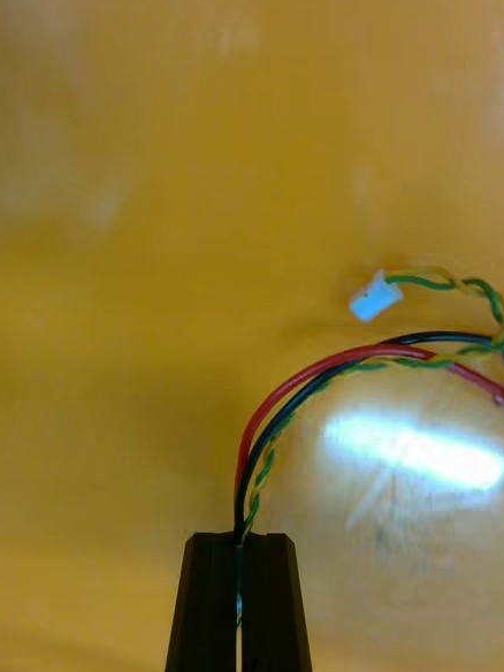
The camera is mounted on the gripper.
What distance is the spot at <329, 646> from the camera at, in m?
I'd estimate 0.148 m.
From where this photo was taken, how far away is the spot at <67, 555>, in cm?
The depth is 13.3 cm.
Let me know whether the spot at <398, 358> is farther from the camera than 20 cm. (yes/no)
no
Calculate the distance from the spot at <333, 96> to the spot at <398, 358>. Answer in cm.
Roughly 5.0 cm.
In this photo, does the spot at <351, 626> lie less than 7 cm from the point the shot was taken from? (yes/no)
no
